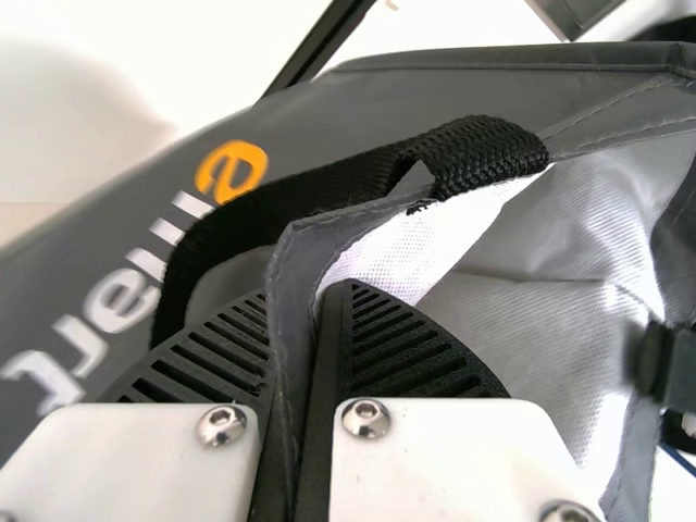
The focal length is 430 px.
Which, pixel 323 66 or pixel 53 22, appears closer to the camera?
pixel 53 22

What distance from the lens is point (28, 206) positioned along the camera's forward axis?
43.2 centimetres

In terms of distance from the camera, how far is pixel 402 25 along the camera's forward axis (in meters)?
0.421

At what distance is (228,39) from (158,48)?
0.057 metres

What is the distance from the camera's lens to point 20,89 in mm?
321

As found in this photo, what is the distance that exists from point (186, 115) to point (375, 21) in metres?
0.205

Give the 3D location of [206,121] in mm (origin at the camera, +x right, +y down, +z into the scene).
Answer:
(-146, -137, 435)

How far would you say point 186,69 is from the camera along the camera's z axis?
36.6 centimetres

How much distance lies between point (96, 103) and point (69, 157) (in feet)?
0.249

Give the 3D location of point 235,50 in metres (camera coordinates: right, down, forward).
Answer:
(-0.098, -0.178, 0.368)

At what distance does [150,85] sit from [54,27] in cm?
8.3

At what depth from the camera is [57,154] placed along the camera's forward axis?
1.292 feet

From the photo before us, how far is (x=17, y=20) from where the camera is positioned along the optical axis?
277mm

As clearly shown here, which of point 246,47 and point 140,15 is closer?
point 140,15

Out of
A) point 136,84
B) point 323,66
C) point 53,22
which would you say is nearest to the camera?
point 53,22

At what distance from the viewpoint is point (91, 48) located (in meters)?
0.314

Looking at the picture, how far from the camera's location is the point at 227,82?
398 mm

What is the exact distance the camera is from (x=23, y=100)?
1.084 ft

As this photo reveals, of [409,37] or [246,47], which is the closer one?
[246,47]

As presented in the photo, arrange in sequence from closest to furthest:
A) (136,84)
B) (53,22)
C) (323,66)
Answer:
(53,22), (136,84), (323,66)

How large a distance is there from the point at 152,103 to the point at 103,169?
103 mm

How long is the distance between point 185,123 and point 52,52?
0.132 meters

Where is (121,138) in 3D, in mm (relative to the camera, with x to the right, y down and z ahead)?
(-221, -113, 409)
